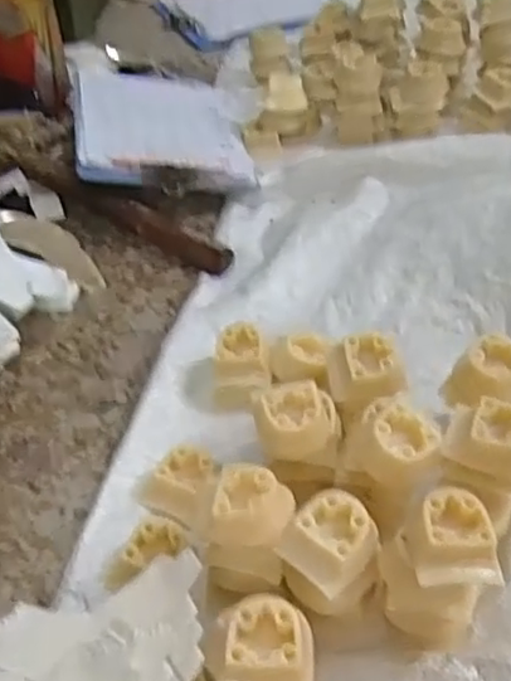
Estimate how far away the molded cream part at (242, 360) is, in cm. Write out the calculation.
Endpoints: (242, 322), (242, 406)
Actual size ≈ 5.3 cm
Size in the image = 406 - 322 = 84 px
Focal length ≈ 750 px
Distance = focal length · actual size / size in the image = 750 · 5.3 / 84 = 47.3 cm
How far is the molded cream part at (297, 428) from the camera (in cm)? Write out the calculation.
Endpoints: (255, 423), (340, 423)
Actual size ≈ 4.7 cm
Size in the image = 340 - 255 = 85 px
Distance = focal length · actual size / size in the image = 750 · 4.7 / 85 = 41.5 cm
